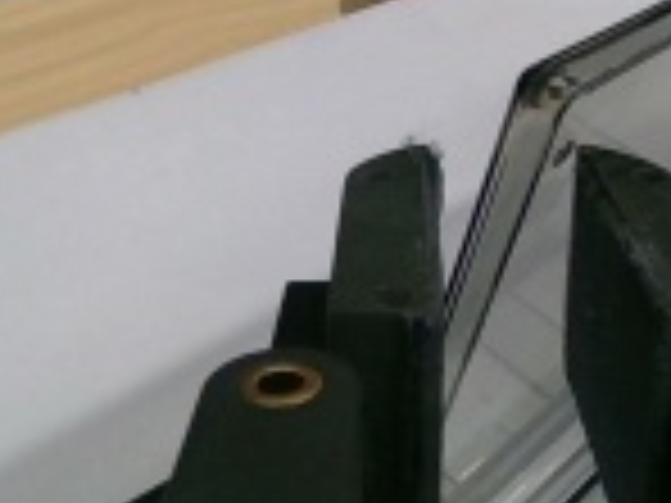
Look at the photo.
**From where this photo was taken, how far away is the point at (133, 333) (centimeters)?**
27.1 centimeters

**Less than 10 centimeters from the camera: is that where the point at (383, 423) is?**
Yes

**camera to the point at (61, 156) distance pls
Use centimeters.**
31.2 centimeters

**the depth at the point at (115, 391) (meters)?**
0.258 meters

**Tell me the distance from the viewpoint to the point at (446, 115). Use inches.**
14.3 inches

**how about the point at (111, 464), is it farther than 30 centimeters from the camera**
No

